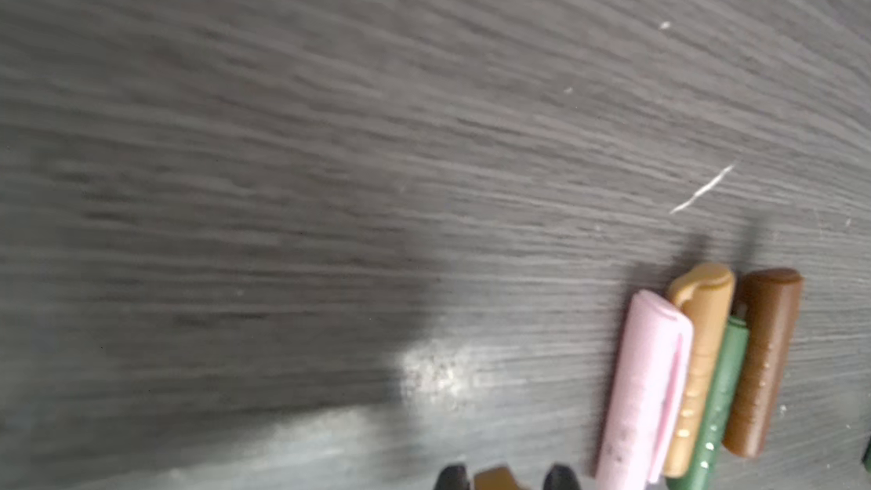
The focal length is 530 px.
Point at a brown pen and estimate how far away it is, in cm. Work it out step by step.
Location: (772, 288)
Edges: (744, 455), (773, 269)
Size in the image = √((773 − 744)² + (455 − 269)²) = 188 px
Actual size ≈ 5.7 cm
Depth = focal length × actual size / size in the image = 530 × 5.7 / 188 = 16.1 cm
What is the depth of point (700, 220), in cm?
14.3
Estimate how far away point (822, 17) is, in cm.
14.4
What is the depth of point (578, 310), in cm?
12.9
